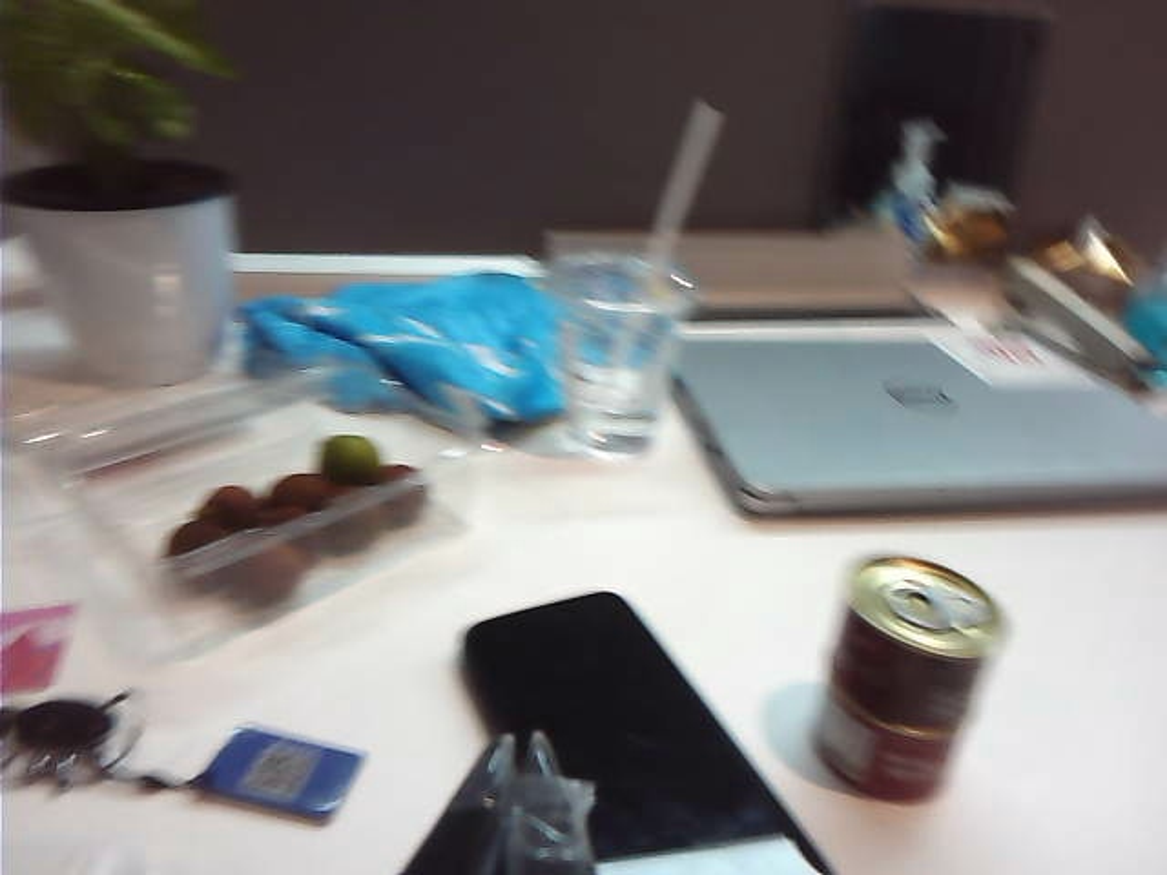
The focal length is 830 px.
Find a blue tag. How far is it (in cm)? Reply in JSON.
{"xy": [294, 775], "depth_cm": 28.9}
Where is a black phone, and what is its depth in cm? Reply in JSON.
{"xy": [573, 669], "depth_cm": 33.4}
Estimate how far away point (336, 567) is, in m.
0.375
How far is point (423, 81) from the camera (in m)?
0.714
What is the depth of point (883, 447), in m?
0.502
